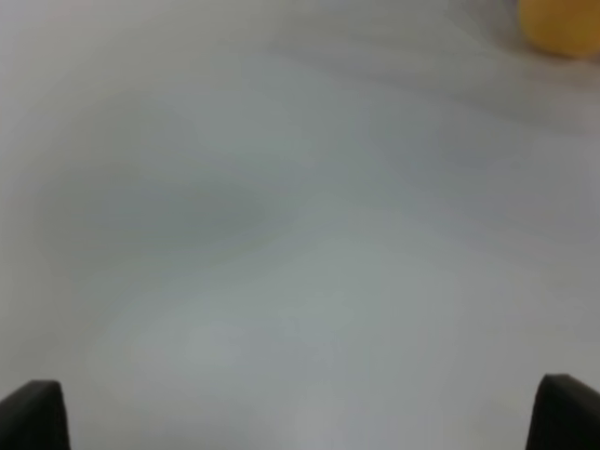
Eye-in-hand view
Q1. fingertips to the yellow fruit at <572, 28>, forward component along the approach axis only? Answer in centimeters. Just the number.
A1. 37.1

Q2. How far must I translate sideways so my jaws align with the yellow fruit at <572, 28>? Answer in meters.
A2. 0.193 right

